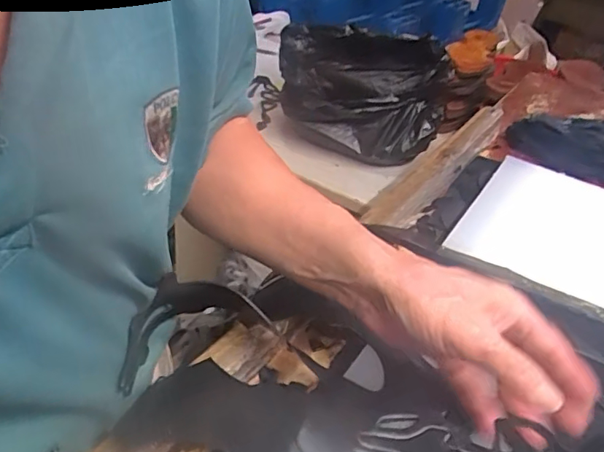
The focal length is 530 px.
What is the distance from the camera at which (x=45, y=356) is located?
0.263m

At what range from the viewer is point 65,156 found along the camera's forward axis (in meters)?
0.213

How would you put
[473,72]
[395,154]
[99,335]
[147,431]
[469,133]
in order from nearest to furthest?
[99,335]
[147,431]
[469,133]
[395,154]
[473,72]

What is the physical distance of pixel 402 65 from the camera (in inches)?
42.57

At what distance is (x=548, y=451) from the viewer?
33.3 cm

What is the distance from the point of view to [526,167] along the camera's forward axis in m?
0.699

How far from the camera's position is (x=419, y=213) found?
0.628 m

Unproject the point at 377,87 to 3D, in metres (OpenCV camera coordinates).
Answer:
(0.160, -0.295, 1.124)

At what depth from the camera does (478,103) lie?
1.320 metres

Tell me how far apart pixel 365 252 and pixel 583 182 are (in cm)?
44.3

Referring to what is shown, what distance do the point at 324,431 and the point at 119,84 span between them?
246mm

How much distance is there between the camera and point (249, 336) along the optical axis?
16.86 inches

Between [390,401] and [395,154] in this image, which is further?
[395,154]

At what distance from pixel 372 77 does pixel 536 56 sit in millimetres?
1524

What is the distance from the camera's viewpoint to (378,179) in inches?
40.82

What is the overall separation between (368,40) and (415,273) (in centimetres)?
89.5

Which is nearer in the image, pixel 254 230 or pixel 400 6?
pixel 254 230

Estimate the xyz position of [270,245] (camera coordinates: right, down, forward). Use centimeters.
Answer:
(-2.3, 1.4, 38.6)

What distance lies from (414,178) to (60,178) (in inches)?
19.70

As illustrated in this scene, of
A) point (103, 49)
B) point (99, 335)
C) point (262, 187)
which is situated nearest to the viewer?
point (103, 49)

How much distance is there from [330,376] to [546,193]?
45.5 cm

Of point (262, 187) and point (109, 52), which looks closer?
point (109, 52)

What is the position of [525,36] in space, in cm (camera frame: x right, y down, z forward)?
(102.9, -87.1, 243.7)
